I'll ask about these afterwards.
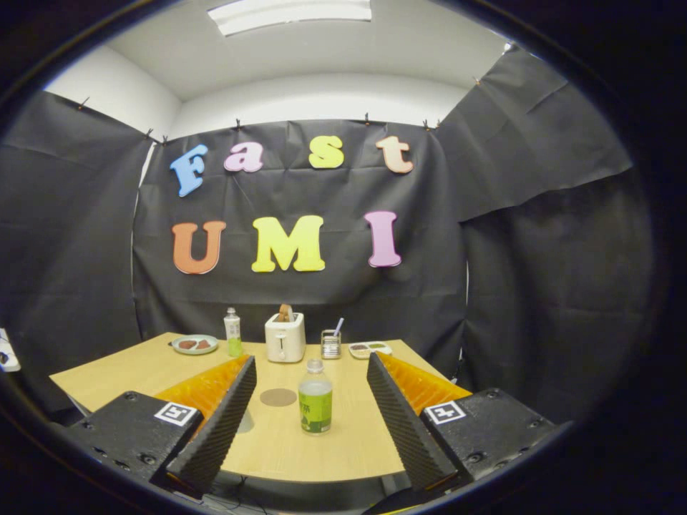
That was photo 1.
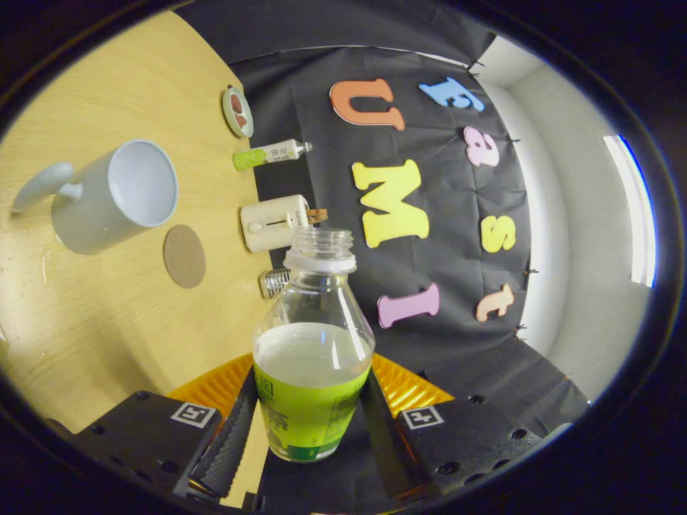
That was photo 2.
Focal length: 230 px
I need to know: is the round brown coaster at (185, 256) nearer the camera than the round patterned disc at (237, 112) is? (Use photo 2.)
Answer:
Yes.
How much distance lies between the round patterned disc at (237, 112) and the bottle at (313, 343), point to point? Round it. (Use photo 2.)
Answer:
Approx. 0.77 m.
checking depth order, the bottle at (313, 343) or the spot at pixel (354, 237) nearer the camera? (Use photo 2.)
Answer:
The bottle at (313, 343).
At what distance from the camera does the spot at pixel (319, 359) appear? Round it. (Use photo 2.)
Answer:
Approx. 0.09 m.
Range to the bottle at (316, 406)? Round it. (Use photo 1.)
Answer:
Approx. 0.30 m.
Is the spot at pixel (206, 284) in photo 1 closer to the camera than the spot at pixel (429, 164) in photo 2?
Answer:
No.
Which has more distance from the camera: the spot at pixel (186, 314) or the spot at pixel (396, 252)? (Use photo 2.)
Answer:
The spot at pixel (396, 252).
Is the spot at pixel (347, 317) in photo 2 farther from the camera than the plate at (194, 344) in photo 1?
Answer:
No.
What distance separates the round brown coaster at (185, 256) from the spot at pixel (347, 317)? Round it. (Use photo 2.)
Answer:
Approx. 0.34 m.
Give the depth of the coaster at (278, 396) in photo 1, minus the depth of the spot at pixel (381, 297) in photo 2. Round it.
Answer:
-0.44 m.
